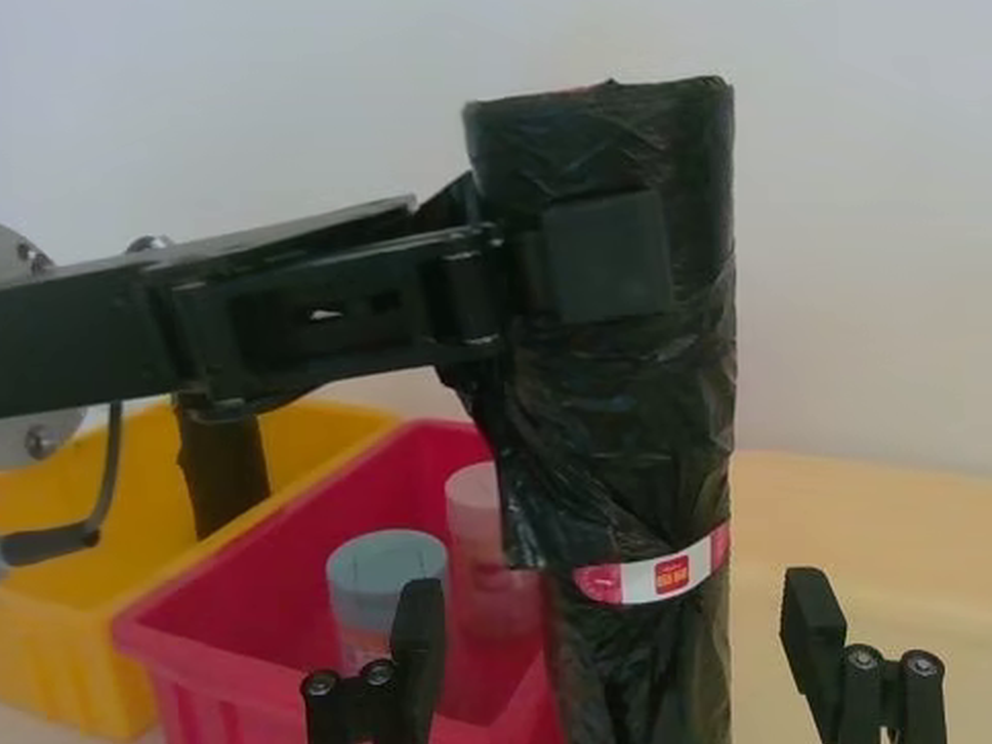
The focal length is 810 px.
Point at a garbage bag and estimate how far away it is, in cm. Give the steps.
Position in the image: (605, 421)
Opposite edges: (476, 421), (732, 421)
Apparent size = 732 - 476 = 256 px
Real size ~ 5.2 cm
Distance from the camera = focal length * real size / apparent size = 810 * 5.2 / 256 = 16.5 cm
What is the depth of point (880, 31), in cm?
41.8
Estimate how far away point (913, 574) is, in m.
0.440
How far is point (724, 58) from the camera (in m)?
0.449
